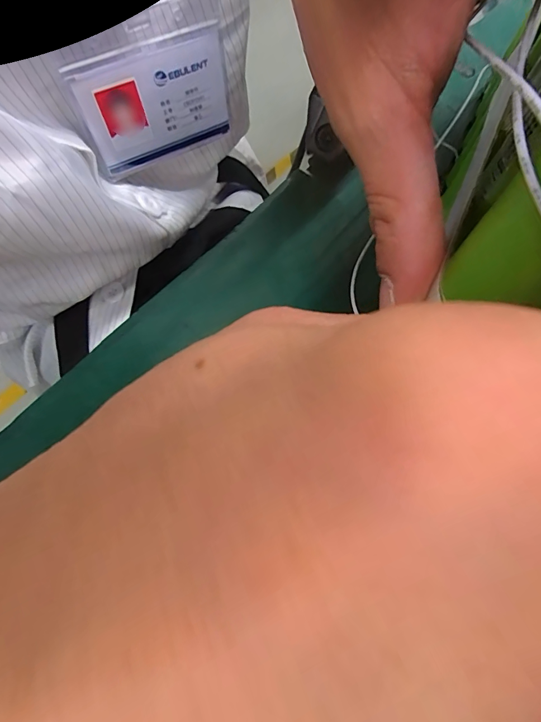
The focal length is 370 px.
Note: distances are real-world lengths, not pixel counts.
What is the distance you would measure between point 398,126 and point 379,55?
15 mm

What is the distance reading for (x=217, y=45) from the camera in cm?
23.0

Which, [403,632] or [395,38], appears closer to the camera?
[403,632]

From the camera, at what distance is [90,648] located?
72 mm

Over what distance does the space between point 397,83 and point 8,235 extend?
0.192 metres

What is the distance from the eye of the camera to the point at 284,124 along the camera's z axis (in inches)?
26.41

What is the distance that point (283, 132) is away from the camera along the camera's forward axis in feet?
2.229

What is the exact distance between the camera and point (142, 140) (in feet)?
0.820

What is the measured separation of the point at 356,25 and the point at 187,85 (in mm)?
199

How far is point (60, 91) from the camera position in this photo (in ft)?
0.680

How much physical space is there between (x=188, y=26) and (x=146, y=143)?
70 mm

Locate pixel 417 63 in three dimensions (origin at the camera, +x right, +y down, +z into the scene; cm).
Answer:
(3.1, -6.2, 7.9)

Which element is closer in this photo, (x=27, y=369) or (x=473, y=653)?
(x=473, y=653)

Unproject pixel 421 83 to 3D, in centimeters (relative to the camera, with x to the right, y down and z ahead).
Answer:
(3.3, -6.0, 8.2)

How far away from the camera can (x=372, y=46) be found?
0.082m

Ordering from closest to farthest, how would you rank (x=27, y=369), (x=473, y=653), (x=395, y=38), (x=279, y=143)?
1. (x=473, y=653)
2. (x=395, y=38)
3. (x=27, y=369)
4. (x=279, y=143)

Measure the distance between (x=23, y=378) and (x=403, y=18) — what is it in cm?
42.5

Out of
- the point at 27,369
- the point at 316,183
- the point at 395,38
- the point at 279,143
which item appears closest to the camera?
the point at 395,38

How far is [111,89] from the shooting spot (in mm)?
220

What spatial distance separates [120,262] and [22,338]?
0.158 metres

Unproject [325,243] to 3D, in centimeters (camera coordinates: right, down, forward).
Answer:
(3.0, -6.3, 20.1)

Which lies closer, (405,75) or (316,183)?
(405,75)

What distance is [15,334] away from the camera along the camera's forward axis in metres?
0.352
